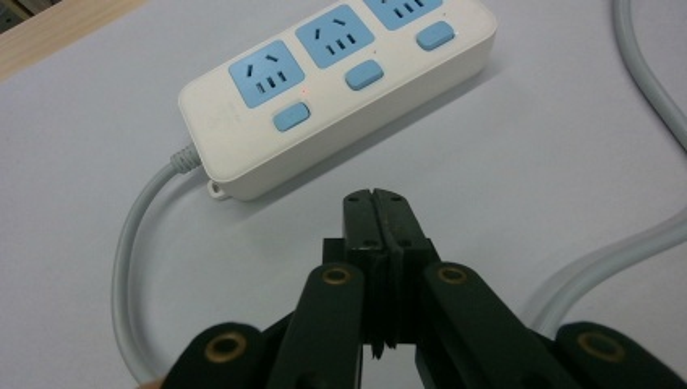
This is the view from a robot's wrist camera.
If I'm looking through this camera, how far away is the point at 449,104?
Estimated at 19.7 centimeters.
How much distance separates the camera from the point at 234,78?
18.9 centimeters from the camera.
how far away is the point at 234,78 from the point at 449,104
I'd say 12.0 centimeters.
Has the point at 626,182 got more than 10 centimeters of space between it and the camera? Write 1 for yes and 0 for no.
1
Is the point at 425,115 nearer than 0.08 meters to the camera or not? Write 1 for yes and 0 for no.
0
